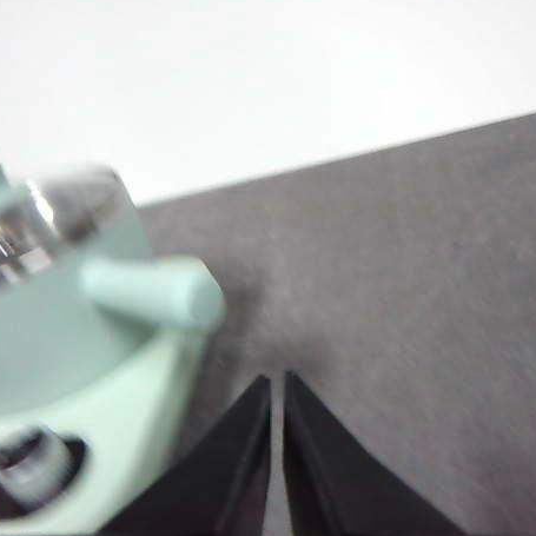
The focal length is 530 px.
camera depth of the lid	325 mm
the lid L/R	Left
